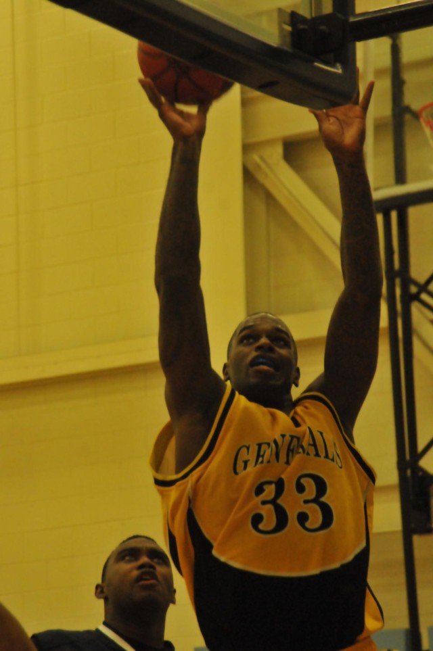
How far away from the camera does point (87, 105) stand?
1762 cm

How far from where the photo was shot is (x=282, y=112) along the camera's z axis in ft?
55.5

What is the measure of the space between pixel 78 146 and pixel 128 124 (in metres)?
0.43

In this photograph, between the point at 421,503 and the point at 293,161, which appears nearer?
the point at 421,503

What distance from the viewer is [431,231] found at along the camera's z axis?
15891 millimetres

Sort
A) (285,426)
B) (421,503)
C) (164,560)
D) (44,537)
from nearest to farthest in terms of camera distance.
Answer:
(285,426) → (164,560) → (421,503) → (44,537)

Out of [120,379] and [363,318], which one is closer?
[363,318]

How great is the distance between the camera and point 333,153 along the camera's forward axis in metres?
7.23

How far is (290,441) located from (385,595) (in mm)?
8622

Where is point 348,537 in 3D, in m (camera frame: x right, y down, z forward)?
(0.36, 0.58, 6.55)

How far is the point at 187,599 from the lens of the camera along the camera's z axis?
51.3 ft

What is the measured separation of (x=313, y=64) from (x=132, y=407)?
1051cm

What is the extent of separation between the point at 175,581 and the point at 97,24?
179 inches

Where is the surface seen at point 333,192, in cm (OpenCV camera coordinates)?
(82, -93, 1664)

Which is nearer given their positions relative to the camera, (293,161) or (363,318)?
(363,318)

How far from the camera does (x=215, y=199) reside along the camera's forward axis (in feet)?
54.9

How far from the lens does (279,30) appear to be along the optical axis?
20.2ft

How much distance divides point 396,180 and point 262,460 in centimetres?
748

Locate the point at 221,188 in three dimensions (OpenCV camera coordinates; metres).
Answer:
(0.04, -0.96, 16.77)

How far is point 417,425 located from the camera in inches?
597

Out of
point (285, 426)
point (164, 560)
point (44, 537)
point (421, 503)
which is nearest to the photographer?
point (285, 426)

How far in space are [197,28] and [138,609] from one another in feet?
15.3

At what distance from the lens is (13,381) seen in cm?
1709
